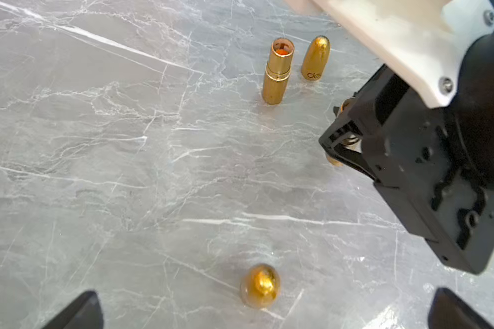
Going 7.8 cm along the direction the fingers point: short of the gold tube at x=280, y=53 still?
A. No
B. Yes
B
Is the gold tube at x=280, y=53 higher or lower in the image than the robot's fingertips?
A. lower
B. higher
B
